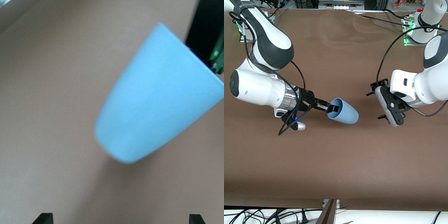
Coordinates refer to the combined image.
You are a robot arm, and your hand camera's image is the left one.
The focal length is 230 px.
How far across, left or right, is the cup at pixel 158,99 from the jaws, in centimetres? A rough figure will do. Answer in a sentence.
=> To be in line with the cup at pixel 158,99, the fingertips should slide 3 centimetres to the right.
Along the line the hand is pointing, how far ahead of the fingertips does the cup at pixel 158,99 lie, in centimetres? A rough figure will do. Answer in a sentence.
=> Moving straight along its axis, the tool tip reaches the level of the cup at pixel 158,99 after 7 centimetres.
